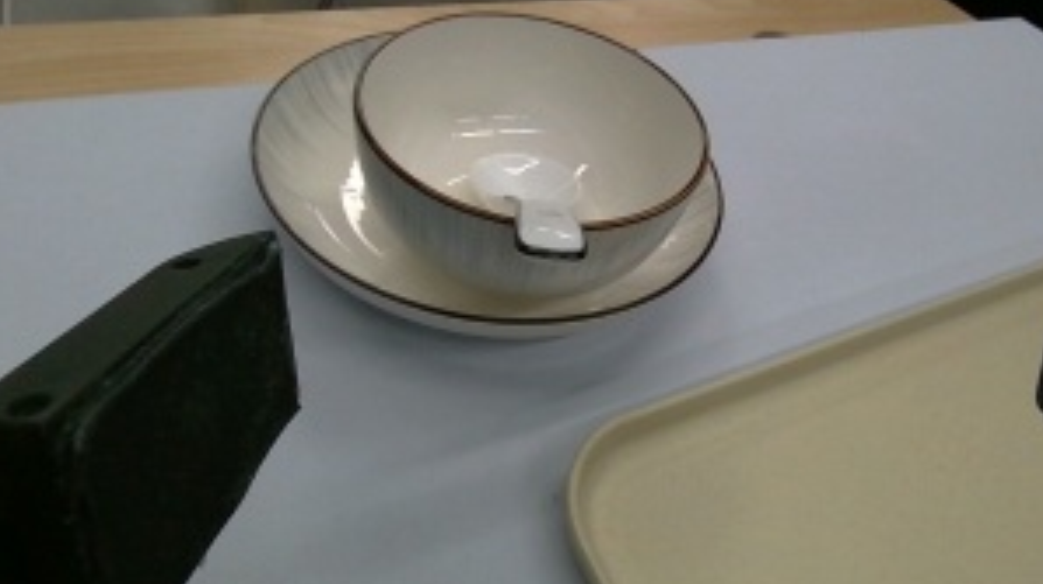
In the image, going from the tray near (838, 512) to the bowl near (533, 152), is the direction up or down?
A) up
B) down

A) up

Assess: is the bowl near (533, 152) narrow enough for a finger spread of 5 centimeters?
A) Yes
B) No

B) No

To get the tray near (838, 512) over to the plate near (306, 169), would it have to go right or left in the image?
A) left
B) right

A) left

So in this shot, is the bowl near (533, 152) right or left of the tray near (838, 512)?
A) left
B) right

A) left

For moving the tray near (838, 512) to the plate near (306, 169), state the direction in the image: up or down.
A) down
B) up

B) up

